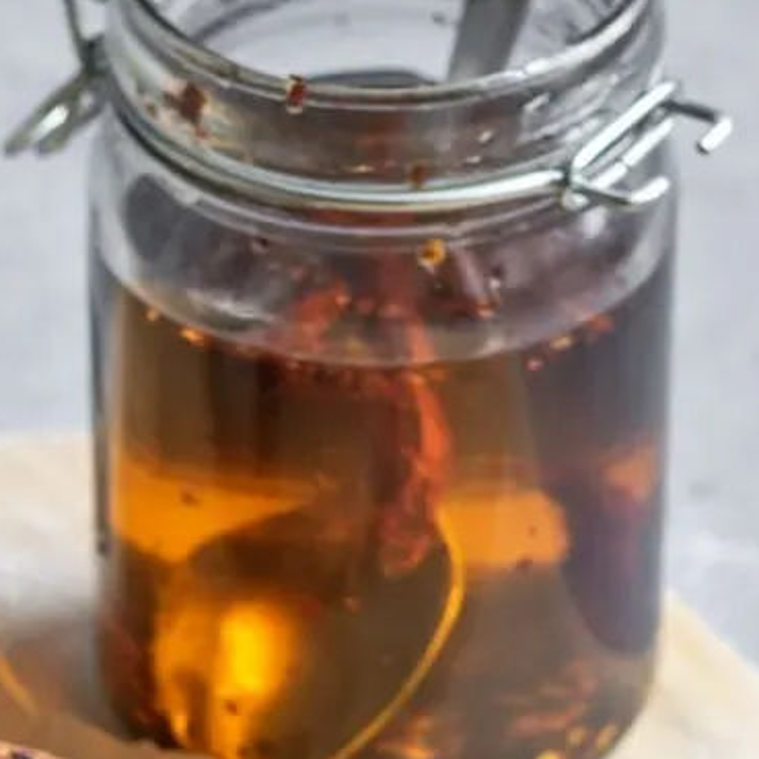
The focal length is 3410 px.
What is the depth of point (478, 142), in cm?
47.0
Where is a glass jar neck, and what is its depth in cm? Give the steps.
Location: (365, 13)
Opposite edges: (110, 13), (661, 17)
Size in pixels = sqrt((661 - 110)^2 + (17 - 13)^2) = 551 px
Physical size: about 8.2 cm
Depth = focal length * physical size / size in pixels = 3410 * 8.2 / 551 = 50.7 cm
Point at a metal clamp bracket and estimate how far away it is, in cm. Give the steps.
Location: (560, 182)
Opposite edges: (66, 83), (708, 151)
Size in pixels = sqrt((708 - 66)^2 + (151 - 83)^2) = 646 px
Physical size: about 9.2 cm
Depth = focal length * physical size / size in pixels = 3410 * 9.2 / 646 = 48.6 cm
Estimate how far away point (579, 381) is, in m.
0.50
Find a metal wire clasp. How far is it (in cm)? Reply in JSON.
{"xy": [89, 56], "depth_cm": 51.3}
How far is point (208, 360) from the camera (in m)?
0.49
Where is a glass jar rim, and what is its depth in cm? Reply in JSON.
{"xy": [398, 95], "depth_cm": 46.1}
